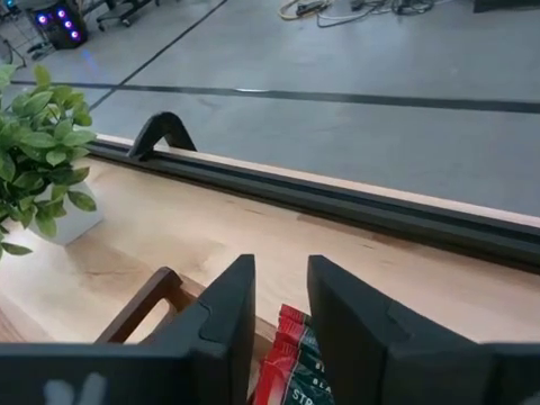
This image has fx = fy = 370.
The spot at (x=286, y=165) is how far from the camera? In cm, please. It's about 167.5 cm away.
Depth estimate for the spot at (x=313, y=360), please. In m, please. Maybe 0.156 m.
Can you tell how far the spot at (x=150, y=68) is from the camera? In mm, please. It's about 2959 mm away.
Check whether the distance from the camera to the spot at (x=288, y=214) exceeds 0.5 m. No
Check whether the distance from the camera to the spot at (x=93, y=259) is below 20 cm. No
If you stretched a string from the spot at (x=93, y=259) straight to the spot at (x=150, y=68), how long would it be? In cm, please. 298.6 cm
